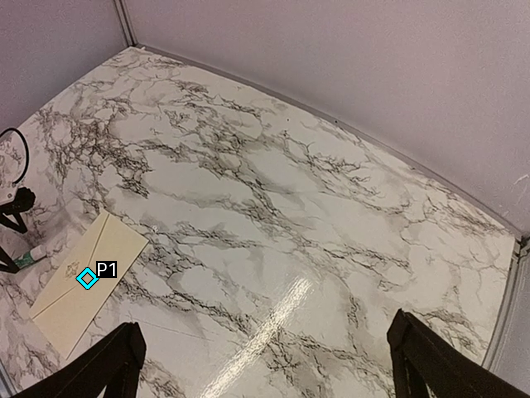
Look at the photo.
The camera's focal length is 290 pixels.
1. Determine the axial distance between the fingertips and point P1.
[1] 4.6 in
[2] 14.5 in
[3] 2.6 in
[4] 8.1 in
4
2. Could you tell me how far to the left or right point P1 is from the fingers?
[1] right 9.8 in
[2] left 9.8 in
2
